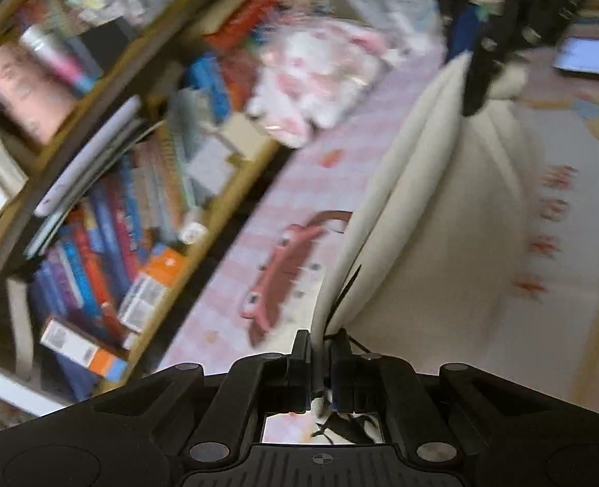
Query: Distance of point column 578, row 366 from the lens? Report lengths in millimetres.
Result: roughly 194 mm
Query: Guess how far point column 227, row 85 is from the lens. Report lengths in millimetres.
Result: roughly 634 mm
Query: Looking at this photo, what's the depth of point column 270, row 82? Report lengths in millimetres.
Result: roughly 572 mm
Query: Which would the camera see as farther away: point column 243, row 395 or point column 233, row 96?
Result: point column 233, row 96
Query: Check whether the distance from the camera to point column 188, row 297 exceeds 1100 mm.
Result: no
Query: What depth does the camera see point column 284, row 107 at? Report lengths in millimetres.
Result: roughly 573 mm
